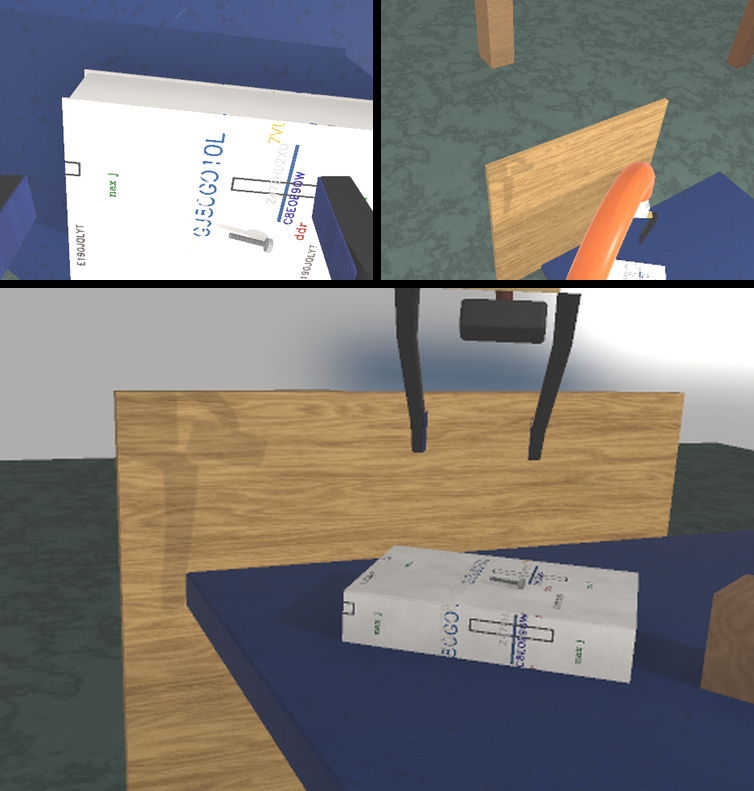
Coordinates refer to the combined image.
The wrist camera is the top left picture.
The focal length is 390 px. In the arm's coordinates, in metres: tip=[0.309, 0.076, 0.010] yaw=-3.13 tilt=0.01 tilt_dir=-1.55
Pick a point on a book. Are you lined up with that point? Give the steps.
Book: at (227, 176)
Spot straight below the gripper: (191, 57)
Error right in the image ≈ 0.017 m
Error up in the image ≈ -0.049 m
Image right, in the arm's axes = (cos(yaw), sin(yaw)) = (cos(-3.13), sin(-3.13)) = (-1.000, -0.012)
Image up, in the arm's axes = (-sin(yaw), cos(yaw)) = (0.012, -1.000)
Move = error right × image right + error up × image up = 0.017 × (-1.000, -0.012) + (-0.049) × (0.012, -1.000) = (-0.018, 0.049) m
Target = tip + move = (0.309, 0.076) + (-0.018, 0.049) = (0.291, 0.125) m
Distance to move = √((-0.018)² + 0.049²) = 0.052 m
Lined up (within 0.02 m)? 0.052 ≥ 0.02, so no
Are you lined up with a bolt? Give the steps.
Bolt: at (265, 244)
Spot straight below the gripper: (191, 57)
Error right in the image ≈ 0.039 m
Error up in the image ≈ -0.090 m
Image right, in the arm's axes = (cos(yaw), sin(yaw)) = (cos(-3.13), sin(-3.13)) = (-1.000, -0.012)
Image up, in the arm's axes = (-sin(yaw), cos(yaw)) = (0.012, -1.000)
Move = error right × image right + error up × image up = 0.039 × (-1.000, -0.012) + (-0.090) × (0.012, -1.000) = (-0.040, 0.090) m
Target = tip + move = (0.309, 0.076) + (-0.040, 0.090) = (0.269, 0.166) m
Distance to move = √((-0.040)² + 0.090²) = 0.098 m
Lined up (within 0.02 m)? 0.098 ≥ 0.02, so no
